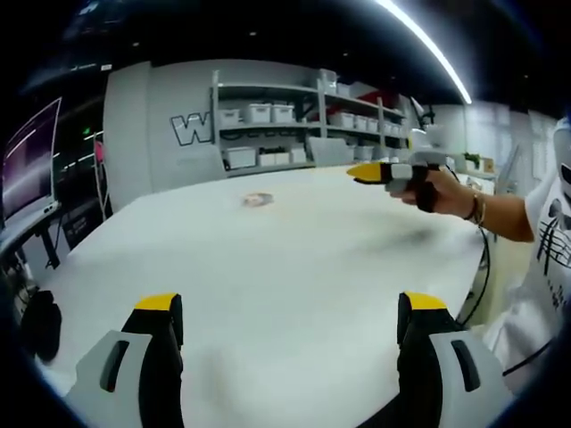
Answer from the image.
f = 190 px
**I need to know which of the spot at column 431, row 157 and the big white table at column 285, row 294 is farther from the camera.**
The spot at column 431, row 157 is deeper.

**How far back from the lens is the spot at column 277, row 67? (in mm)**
Its depth is about 3061 mm.

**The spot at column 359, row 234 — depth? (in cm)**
The spot at column 359, row 234 sits about 31.0 cm away.

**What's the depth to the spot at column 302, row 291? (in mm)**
Approximately 188 mm.

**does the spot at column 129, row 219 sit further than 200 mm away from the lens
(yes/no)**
Yes.

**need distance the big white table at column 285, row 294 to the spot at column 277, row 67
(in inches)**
168.8 in or so.

